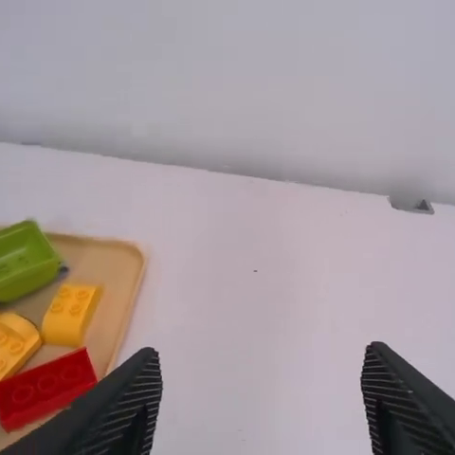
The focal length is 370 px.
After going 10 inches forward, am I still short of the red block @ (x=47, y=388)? No.
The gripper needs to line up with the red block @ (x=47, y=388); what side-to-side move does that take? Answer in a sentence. The left/right gap between the gripper fingers and the red block @ (x=47, y=388) measures 6.3 inches to the left.
